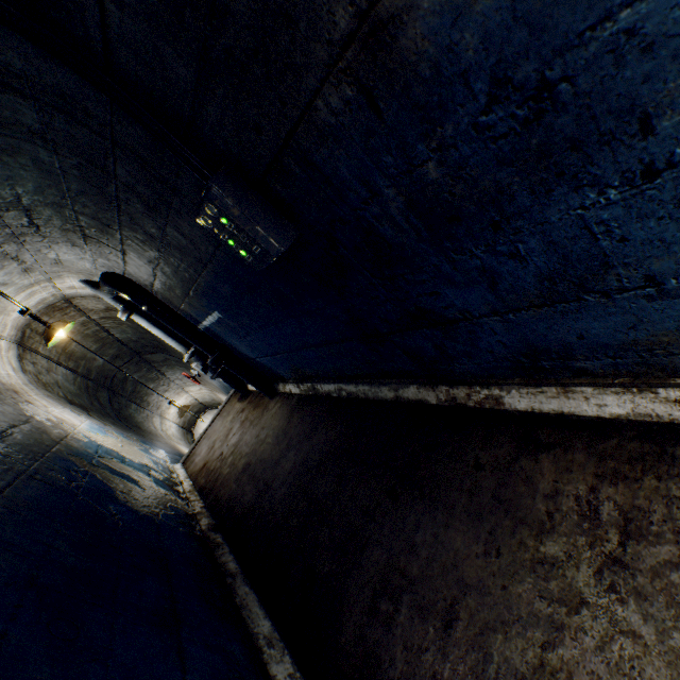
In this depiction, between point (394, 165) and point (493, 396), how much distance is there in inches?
50.1

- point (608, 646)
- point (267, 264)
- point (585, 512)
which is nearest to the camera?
point (608, 646)

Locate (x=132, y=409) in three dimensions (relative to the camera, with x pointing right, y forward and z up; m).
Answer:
(-4.60, 7.52, -1.54)

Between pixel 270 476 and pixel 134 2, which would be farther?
pixel 270 476

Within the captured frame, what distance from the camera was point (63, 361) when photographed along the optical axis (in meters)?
5.66

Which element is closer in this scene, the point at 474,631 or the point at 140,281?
the point at 474,631

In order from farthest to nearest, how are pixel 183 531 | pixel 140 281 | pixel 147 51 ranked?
pixel 140 281, pixel 183 531, pixel 147 51

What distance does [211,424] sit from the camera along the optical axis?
239 inches

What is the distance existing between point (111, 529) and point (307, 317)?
71.8 inches

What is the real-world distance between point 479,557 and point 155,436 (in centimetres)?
836

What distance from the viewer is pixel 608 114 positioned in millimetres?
695

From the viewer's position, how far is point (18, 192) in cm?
237

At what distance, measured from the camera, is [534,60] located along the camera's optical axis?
0.68 metres

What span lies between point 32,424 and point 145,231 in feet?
7.74

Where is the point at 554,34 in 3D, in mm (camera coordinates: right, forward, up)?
(404, 642, 577)

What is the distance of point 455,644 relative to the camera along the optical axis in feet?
4.19

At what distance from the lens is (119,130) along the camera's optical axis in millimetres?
1590

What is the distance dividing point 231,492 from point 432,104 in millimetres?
3815

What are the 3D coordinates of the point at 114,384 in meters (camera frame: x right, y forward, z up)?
(-4.59, 6.91, -0.90)

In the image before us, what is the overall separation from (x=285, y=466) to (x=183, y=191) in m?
2.37

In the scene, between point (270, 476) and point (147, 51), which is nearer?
point (147, 51)

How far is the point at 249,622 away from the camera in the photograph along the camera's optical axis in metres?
1.98

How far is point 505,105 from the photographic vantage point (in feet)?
2.53
